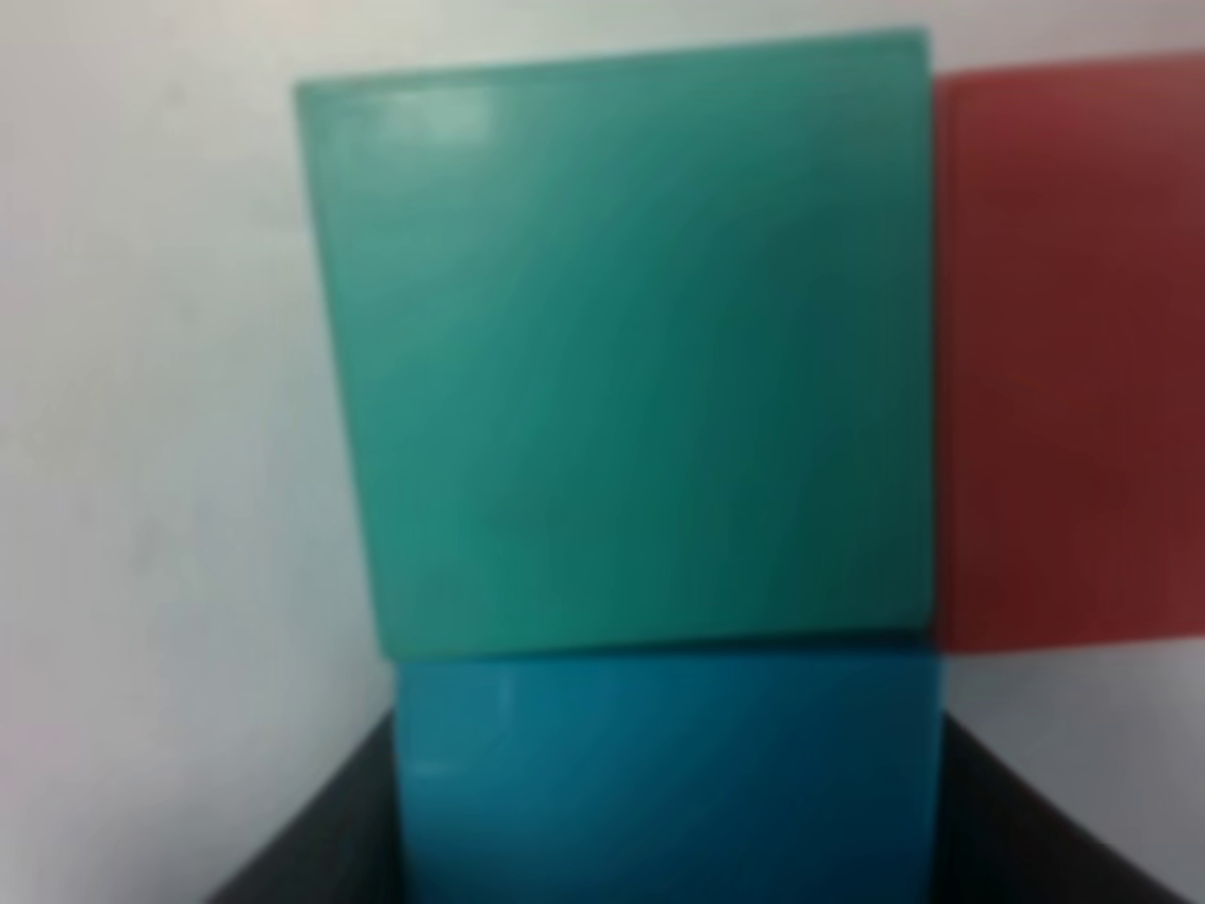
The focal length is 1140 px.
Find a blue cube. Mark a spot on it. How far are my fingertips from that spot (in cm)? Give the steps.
Where the fingertips would meet: at (630, 739), depth ≈ 12.0 cm
Blue cube: at (669, 773), depth ≈ 9.3 cm
Forward = object depth − fingertip depth = 9.3 − 12.0 = -2.7 cm
Right of the fingertips ≈ 0.3 cm
Down from the fingertips ≈ -0.4 cm
Distance = √(forward² + right² + down²) = √((-2.7)² + 0.3² + (-0.4)²) = 2.7 cm
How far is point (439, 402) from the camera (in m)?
0.08
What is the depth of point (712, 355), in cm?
8.3
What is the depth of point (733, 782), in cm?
9.3
